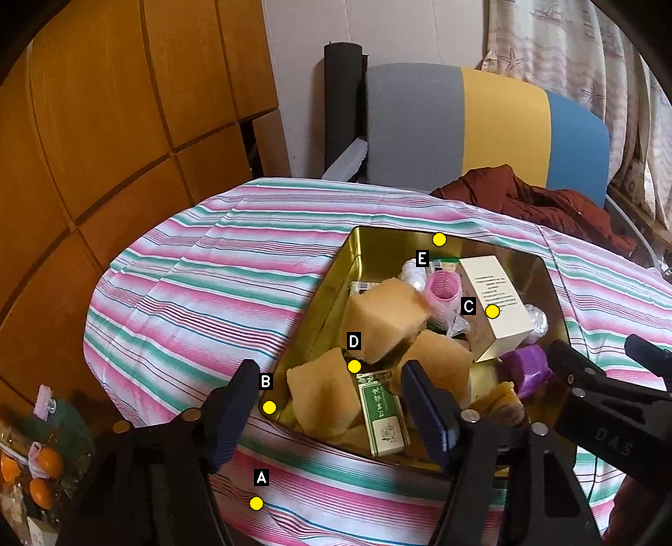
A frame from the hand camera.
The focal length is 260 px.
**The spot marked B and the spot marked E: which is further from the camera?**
From the camera's viewpoint, the farther of the spot marked B and the spot marked E is the spot marked E.

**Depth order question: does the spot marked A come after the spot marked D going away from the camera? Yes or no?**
No

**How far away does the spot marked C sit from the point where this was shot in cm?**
Seen from the camera, the spot marked C lies at a depth of 20.2 cm.

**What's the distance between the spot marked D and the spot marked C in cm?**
As the crow flies, the spot marked D to the spot marked C is 14.3 cm.

